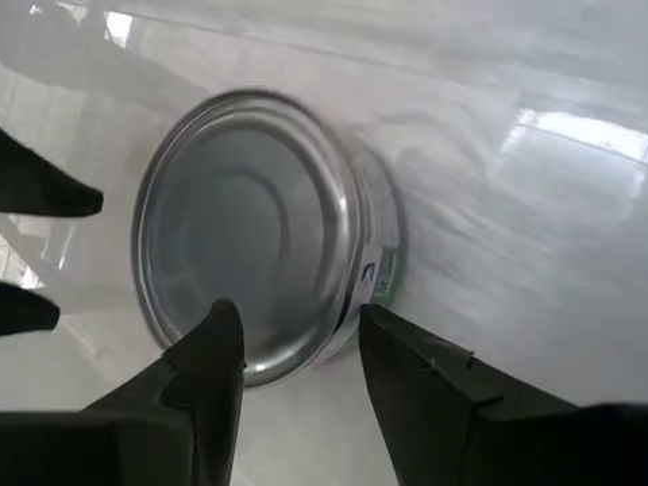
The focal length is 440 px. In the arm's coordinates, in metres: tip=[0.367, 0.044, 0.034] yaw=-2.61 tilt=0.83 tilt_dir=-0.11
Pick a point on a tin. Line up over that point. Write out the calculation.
Tin: pixel (242, 231)
Spot straight below the gripper: (302, 318)
Offset right in the image: about -0.014 m
Offset up in the image: about 0.022 m
Image right, in the arm's axes = (cos(yaw), sin(yaw)) = (cos(-2.61), sin(-2.61)) = (-0.862, -0.507)
Image up, in the arm's axes = (-sin(yaw), cos(yaw)) = (0.507, -0.862)
Move = offset right * image right + offset up * image up = -0.014 * (-0.862, -0.507) + 0.022 * (0.507, -0.862) = (0.023, -0.012) m
Goal = tip + move = (0.367, 0.044) + (0.023, -0.012) = (0.390, 0.032) m
Length of the move = sqrt(0.023^2 + (-0.012)^2) = 0.026 m
Lined up before moving (within 0.02 m)? 0.026 >= 0.02, so no
